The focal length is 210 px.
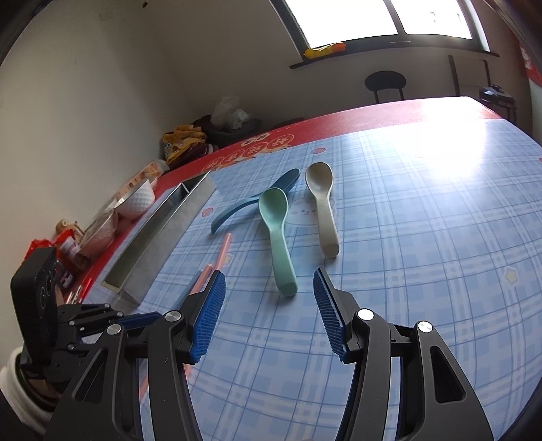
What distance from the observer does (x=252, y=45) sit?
3.011ft

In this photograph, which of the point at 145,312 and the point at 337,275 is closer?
the point at 337,275

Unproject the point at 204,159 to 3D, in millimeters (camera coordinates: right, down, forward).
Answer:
(-219, -230, 687)

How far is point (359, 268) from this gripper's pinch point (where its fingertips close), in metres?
0.077

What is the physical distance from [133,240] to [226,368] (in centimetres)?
28.8

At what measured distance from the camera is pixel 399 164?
0.743 feet

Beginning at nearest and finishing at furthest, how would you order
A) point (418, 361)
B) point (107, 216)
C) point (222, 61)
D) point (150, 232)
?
point (418, 361) < point (150, 232) < point (107, 216) < point (222, 61)

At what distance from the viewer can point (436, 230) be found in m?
0.139

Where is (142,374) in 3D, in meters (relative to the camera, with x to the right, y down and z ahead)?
(-0.130, 0.155, 0.147)

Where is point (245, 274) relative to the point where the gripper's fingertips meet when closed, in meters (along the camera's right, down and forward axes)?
(-0.023, 0.012, 0.074)

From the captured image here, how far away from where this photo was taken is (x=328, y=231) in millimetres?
178

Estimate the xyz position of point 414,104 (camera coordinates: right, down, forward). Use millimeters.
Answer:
(373, -305, 365)

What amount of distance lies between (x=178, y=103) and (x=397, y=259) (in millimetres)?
1522

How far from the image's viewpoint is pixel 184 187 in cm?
43.8

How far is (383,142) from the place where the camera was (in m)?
0.284

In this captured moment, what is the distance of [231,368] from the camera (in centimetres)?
13.2

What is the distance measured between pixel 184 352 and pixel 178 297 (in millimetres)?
177

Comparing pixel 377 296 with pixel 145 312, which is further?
pixel 145 312

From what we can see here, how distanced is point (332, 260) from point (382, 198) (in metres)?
0.093

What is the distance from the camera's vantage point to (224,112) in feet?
3.502

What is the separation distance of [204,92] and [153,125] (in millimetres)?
451

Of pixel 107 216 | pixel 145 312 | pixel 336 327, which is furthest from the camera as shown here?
pixel 107 216

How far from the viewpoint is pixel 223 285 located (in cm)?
11.6

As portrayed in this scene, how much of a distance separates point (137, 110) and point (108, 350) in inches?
50.87

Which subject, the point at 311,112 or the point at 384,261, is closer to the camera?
the point at 384,261

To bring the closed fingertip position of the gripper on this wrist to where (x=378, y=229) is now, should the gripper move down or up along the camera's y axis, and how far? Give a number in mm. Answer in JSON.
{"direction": "up", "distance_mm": 33}

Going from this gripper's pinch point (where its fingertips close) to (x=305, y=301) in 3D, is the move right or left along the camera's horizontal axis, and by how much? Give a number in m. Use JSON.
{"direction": "right", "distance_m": 0.029}
